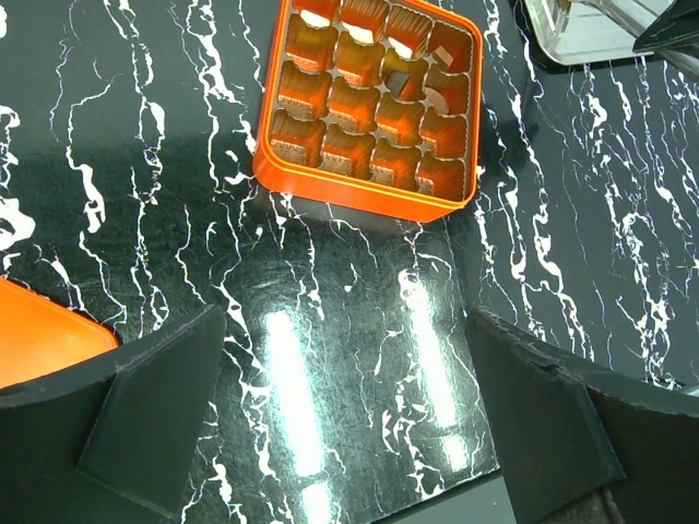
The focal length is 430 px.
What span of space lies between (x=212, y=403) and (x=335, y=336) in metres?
0.11

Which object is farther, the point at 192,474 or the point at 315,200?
the point at 315,200

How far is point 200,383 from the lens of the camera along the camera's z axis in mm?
125

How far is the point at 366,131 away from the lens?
372 mm

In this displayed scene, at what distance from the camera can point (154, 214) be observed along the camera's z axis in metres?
0.33

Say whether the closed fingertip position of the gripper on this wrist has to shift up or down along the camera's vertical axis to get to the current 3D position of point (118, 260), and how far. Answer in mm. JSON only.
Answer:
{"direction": "up", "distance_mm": 23}

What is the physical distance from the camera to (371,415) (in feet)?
1.20

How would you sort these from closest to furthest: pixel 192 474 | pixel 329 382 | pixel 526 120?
pixel 192 474 → pixel 329 382 → pixel 526 120

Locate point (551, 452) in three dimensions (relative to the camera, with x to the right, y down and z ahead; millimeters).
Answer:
(44, 41, 92)

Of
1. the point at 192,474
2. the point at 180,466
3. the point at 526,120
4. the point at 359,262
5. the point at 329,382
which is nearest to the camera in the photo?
the point at 180,466

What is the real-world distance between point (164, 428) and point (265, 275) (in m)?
0.25

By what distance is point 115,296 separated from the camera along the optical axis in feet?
1.02

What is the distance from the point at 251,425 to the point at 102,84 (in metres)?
0.29

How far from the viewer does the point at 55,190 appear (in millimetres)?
308

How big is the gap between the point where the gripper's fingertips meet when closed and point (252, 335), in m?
0.21

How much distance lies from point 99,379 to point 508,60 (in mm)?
523

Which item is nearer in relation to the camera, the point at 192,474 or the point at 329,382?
the point at 192,474

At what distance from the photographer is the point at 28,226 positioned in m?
0.30

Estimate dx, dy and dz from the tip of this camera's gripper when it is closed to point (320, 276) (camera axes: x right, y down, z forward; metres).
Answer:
(-0.024, -0.010, 0.218)

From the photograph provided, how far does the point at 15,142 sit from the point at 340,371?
299 mm

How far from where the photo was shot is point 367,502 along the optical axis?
354 mm

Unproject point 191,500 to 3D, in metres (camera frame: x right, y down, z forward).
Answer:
(-0.117, 0.173, 0.310)

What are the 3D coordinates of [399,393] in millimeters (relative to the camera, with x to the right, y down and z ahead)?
(43, 113, 377)

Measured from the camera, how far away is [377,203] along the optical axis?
0.36 metres

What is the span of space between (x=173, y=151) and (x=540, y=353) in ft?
1.06

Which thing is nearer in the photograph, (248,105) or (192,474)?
(192,474)

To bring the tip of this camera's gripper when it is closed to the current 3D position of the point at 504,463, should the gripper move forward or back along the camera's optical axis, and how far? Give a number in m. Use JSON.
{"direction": "back", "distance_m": 0.031}
